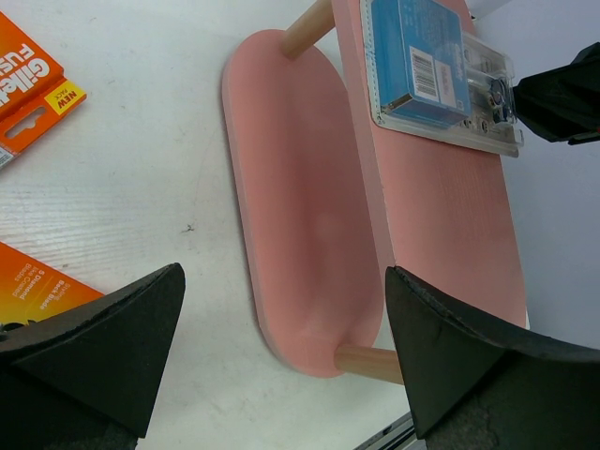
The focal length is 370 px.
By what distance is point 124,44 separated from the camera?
339mm

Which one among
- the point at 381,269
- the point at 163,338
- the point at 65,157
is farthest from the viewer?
the point at 65,157

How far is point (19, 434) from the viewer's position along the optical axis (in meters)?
0.07

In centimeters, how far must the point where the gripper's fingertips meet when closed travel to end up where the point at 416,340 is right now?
5.8

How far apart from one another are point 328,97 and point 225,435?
39.3 cm

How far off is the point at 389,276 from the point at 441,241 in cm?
13.9

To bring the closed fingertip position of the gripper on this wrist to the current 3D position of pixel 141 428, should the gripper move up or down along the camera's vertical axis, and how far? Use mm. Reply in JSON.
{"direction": "down", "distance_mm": 43}

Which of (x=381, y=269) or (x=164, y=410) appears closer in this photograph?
(x=381, y=269)

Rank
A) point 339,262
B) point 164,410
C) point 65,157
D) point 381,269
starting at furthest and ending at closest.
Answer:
point 339,262 → point 164,410 → point 65,157 → point 381,269

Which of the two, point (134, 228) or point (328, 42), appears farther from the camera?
point (328, 42)

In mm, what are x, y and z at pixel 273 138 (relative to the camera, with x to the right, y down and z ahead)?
(-27, -98, 398)

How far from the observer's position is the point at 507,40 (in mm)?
803

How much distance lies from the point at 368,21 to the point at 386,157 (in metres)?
0.10

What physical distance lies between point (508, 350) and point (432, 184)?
221mm

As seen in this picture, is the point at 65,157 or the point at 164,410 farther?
the point at 164,410

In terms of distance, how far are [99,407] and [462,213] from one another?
0.907 ft

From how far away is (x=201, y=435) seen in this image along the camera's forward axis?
0.34 metres

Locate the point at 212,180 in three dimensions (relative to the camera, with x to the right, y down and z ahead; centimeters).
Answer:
(-8.7, -5.0, 37.6)

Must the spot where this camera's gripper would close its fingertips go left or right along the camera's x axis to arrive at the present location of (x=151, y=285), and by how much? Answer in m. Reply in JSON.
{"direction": "left", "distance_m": 0.042}

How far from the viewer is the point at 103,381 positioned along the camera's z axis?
0.09m

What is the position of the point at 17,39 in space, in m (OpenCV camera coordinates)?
(-0.207, -0.139, 0.269)

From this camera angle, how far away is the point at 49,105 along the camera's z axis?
282mm

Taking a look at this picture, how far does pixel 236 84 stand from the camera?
37.7 cm

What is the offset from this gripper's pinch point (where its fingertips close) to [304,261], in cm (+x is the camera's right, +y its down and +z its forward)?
(1.2, 1.7, 25.2)

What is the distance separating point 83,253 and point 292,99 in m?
0.27

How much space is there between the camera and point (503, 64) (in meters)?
0.34

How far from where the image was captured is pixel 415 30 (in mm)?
245
